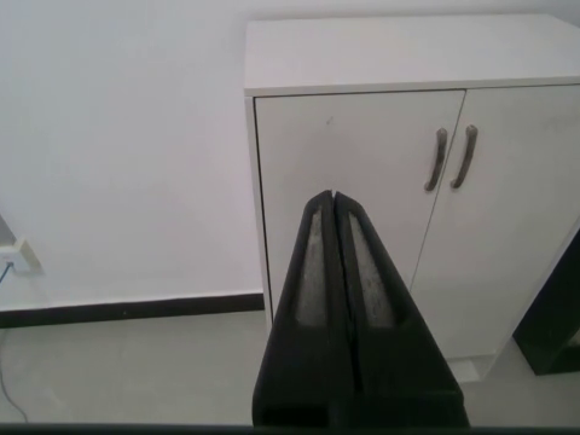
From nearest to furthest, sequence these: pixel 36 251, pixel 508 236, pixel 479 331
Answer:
1. pixel 508 236
2. pixel 479 331
3. pixel 36 251

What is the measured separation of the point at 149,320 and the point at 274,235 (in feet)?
2.706

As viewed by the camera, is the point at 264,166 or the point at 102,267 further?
the point at 102,267

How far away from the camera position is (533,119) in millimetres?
566

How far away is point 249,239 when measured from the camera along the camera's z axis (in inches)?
44.40

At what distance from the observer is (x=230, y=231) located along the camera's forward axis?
110.2 cm

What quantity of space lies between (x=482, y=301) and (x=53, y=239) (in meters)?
1.085

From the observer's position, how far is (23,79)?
0.802m

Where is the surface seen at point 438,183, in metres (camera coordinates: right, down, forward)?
(0.238, -0.055, 0.633)

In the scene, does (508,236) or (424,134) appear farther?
(508,236)

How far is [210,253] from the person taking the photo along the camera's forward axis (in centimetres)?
115.0

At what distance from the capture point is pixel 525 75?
52.7cm

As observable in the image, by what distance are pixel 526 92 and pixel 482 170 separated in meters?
0.132

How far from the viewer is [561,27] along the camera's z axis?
2.342ft

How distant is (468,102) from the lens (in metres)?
0.541

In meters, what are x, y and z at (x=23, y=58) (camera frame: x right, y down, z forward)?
(-0.513, -0.306, 0.779)

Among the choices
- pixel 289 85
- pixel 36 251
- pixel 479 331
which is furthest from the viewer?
pixel 36 251

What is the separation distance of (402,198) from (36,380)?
1.186m

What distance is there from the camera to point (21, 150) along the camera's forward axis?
0.902 meters

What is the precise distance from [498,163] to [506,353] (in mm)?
840

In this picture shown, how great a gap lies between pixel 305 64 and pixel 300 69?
0.019m

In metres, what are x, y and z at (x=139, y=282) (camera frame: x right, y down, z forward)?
(-0.453, 0.195, 1.210)
